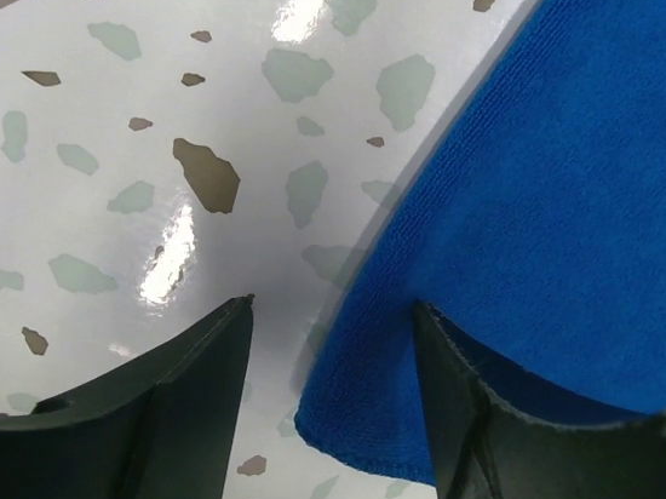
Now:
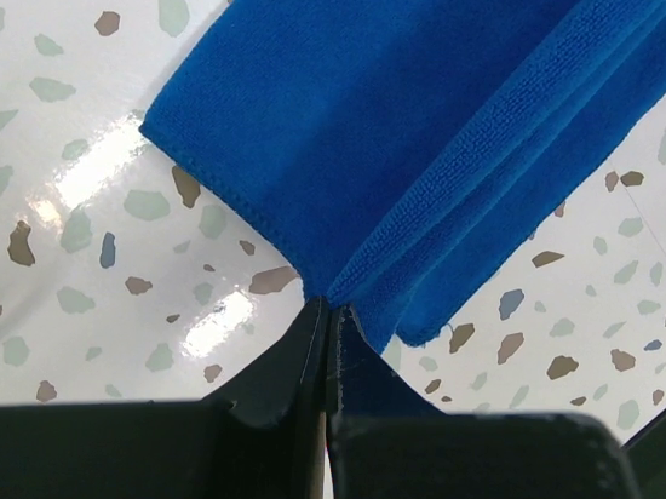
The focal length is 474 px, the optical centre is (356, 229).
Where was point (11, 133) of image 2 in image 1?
[336, 496]
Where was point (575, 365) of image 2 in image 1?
out of view
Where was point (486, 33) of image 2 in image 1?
out of view
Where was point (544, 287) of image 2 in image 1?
out of view
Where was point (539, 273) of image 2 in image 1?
out of view
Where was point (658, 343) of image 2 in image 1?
out of view
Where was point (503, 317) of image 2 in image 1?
out of view
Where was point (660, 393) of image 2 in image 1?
out of view
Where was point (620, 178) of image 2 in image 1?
out of view
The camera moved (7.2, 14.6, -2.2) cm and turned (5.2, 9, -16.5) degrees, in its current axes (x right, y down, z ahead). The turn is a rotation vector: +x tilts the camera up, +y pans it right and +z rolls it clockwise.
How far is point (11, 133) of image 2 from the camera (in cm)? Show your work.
Match in image 1: (336, 496)
Lens distortion: small
Corrected for the turn = (336, 496) rotated by (-5.2, -9, 16.5) degrees = (168, 536)
Disparity in y = 536 - 133 = 403 px
Pixels from centre = 536 - 229 = 307 px
Depth = (focal length * move down - pixels from centre * move ahead) / disparity = (474 * 14.6 - 307 * (-2.2)) / 403 = (6920.4 - (-675.4)) / 403 = 7595.8 / 403 = 18.8 cm
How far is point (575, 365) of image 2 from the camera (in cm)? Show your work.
Match in image 1: out of view, so can't triangulate
Depth ≈ 27.3 cm
